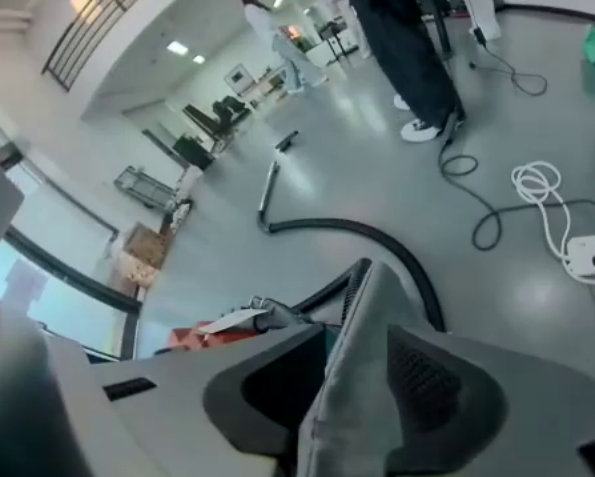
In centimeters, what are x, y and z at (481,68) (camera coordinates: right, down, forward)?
(102.5, -104.4, 64.4)

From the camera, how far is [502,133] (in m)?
0.441

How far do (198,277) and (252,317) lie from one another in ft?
4.146

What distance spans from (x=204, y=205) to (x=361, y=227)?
206.7cm

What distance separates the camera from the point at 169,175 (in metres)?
3.840

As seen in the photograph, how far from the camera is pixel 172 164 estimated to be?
4.172 meters

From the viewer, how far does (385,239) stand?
566 millimetres

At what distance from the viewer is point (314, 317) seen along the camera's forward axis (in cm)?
62.4

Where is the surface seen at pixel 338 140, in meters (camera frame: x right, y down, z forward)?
(0.225, -0.585, 1.110)

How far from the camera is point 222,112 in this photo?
633.7 centimetres

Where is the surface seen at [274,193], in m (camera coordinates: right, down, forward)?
(-0.142, -0.268, 1.235)

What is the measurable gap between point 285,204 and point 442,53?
1.741m

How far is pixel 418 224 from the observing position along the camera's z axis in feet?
1.765

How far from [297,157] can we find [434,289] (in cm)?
117.5

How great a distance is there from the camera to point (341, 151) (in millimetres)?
1024

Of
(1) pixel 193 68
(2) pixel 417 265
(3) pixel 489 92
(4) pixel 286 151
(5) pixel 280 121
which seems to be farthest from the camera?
(1) pixel 193 68

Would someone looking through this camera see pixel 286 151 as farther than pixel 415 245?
Yes

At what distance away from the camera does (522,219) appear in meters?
0.321

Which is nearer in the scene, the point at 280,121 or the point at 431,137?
the point at 431,137

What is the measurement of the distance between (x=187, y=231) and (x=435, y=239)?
237.2 cm

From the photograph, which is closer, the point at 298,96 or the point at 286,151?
the point at 286,151

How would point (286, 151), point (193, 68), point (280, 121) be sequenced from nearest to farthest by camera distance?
point (286, 151), point (280, 121), point (193, 68)

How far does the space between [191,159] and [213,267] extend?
4091mm
